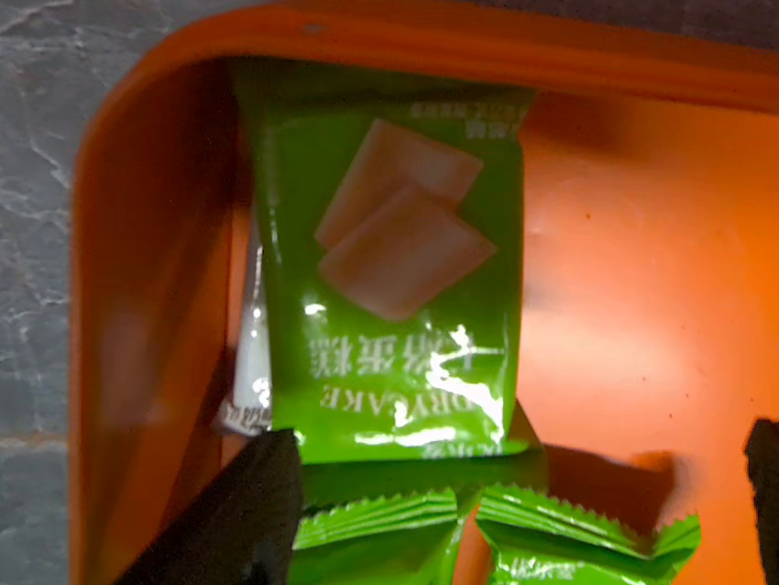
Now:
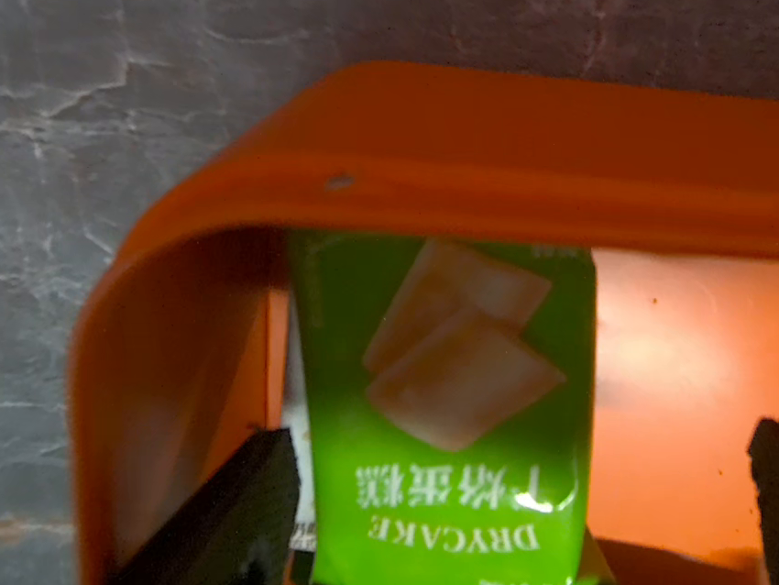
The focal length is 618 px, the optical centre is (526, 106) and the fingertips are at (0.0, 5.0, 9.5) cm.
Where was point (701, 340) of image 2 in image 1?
[626, 252]
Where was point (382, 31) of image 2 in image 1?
out of view
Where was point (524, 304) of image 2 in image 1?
[460, 182]
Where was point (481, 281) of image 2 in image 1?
[422, 160]
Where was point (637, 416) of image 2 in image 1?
[568, 322]
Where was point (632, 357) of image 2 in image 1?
[565, 266]
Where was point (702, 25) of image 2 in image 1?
out of view
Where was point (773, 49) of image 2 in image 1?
out of view
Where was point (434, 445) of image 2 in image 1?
[380, 315]
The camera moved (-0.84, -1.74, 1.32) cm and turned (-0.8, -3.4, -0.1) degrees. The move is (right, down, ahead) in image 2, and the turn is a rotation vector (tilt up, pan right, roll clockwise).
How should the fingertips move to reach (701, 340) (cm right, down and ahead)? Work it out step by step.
Same point in image 1: (626, 252)
Lens distortion: small
With the camera's turn undone = (626, 252) rotated by (0.8, 3.4, 0.1) degrees = (663, 245)
Parallax in y = 245 - 340 = -95 px
Pixels from centre = 245 - 106 = 139 px
Depth = (focal length × move down - pixels from centre × move ahead) / parallax = (618 × (-1.74) - 139 × 1.32) / (-95) = (-1075.32 - 183.48) / (-95) = -1258.8 / (-95) = 13.3 cm
Right of the camera ≈ 3.8 cm
Down from the camera ≈ 4.7 cm
Offset = (right, down, depth) - fingertips = (3.8, 4.7, 13.3) - (0.0, 5.0, 9.5) = (3.8, -0.3, 3.8) cm
Between the fingers? no
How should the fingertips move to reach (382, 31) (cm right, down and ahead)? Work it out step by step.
Same point in image 1: out of view, so can't triangulate
Estimated depth ≈ 11.3 cm
Right of the camera = (x - centre x) × depth / focal length = (382 - 526) × 11.3 / 618 = -2.6 cm
Down from the camera = (y - centre y) × depth / focal length = (31 - 106) × 11.3 / 618 = -1.4 cm
Offset = (right, down, depth) - fingertips = (-2.6, -1.4, 11.3) - (0.0, 5.0, 9.5) = (-2.6, -6.4, 1.8) cm
Between the fingers? no
